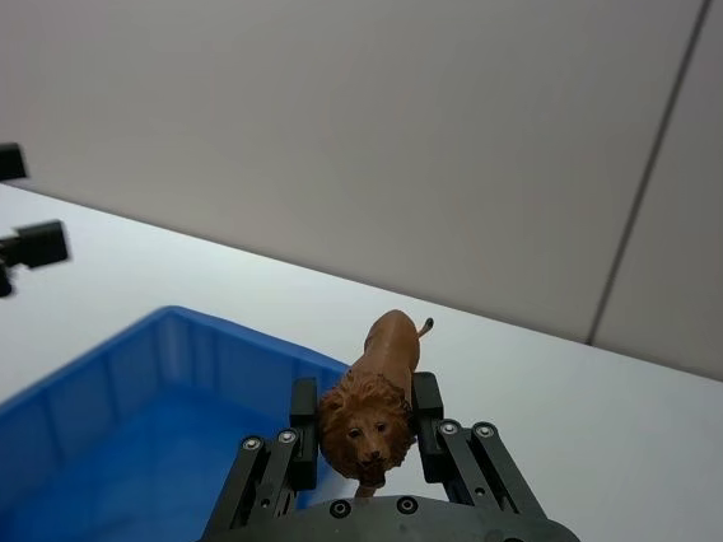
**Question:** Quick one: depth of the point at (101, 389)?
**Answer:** 34.8 centimeters

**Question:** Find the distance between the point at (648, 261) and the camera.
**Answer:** 48.7 centimeters

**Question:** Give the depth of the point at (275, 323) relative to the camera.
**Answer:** 52.5 centimeters

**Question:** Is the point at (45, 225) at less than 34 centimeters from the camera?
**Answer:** yes

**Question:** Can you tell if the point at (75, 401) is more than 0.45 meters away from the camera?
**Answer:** no

